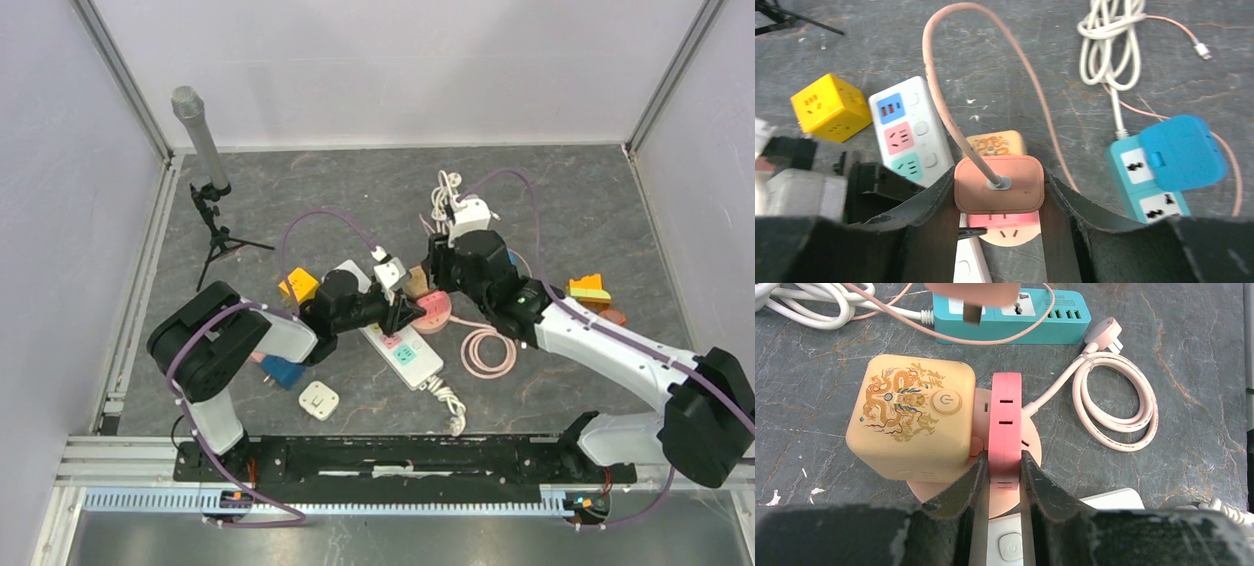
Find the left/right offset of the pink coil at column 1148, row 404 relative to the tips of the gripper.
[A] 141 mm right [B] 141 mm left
A
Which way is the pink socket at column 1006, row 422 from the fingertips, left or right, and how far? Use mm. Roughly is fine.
1 mm right
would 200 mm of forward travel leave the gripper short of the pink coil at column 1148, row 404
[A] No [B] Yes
A
